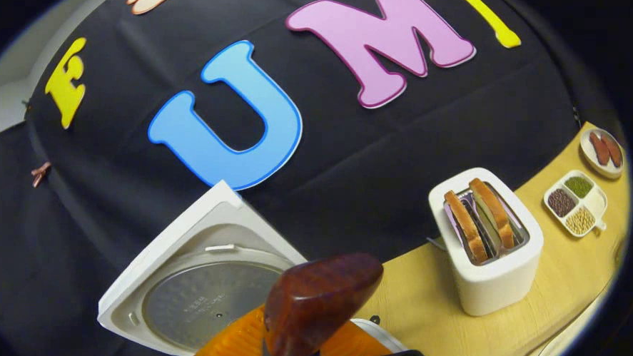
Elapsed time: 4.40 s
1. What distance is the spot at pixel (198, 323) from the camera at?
The spot at pixel (198, 323) sits about 6.4in away.
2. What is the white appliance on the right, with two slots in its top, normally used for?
It is normally used for toasting slices of bread.
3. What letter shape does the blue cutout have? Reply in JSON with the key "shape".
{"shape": "U"}
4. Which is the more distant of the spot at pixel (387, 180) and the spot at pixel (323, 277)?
The spot at pixel (387, 180) is the farther one.
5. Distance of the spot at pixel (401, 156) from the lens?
It's about 18.3in away.
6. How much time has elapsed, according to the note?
4.40 s
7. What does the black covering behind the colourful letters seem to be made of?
It seems to be made of fabric.
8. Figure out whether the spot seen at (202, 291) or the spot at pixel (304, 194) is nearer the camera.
I'd say the spot seen at (202, 291).
